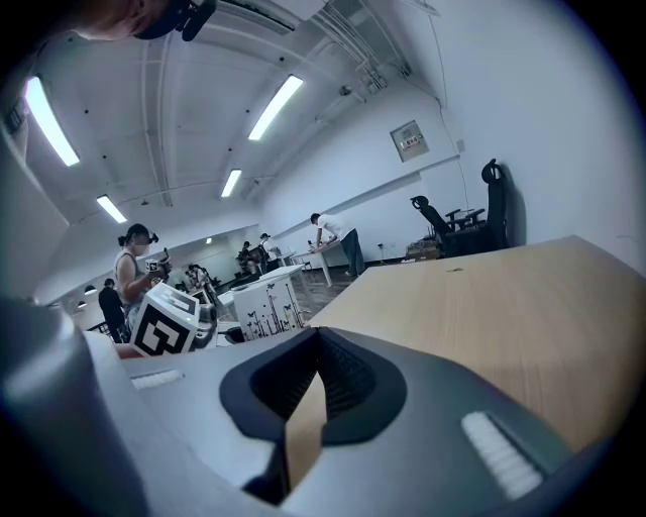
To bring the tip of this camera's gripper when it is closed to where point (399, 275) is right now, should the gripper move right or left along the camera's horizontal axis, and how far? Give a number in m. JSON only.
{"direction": "right", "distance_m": 0.331}

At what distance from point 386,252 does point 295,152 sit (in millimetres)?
3023

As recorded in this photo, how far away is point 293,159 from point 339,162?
1.32m

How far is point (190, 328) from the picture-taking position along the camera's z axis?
0.10m

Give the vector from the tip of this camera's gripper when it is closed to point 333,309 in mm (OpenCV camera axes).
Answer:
(56, 146, 414)

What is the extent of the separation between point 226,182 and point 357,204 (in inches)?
110.69

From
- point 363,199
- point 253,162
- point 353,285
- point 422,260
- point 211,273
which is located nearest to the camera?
point 353,285

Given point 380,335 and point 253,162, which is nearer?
point 380,335

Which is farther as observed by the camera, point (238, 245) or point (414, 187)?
point (238, 245)

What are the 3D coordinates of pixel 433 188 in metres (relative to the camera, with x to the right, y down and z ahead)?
(1.718, -0.977, 1.905)

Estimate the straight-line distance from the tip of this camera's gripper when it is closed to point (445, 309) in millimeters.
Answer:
369

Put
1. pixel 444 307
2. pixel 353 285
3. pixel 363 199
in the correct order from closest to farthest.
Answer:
1. pixel 444 307
2. pixel 353 285
3. pixel 363 199

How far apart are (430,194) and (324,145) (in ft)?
7.14

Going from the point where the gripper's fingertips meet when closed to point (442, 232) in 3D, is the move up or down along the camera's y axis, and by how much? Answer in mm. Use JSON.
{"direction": "up", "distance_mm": 283}

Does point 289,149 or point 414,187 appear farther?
point 289,149

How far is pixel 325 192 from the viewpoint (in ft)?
10.41

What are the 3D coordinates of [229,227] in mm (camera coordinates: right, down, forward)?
(-2826, -793, 4382)

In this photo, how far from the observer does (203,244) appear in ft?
14.62

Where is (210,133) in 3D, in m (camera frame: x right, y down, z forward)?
(-1.912, -2.088, 1.931)

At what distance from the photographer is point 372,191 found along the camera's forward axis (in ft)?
8.50

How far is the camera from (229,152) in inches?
105.39

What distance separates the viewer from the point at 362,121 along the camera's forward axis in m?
2.11

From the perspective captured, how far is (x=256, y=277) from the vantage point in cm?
158.1

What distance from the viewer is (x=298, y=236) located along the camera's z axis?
14.249 ft

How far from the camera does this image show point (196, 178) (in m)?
2.90

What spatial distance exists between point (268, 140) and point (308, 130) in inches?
33.50

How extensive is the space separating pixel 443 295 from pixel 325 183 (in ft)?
10.42
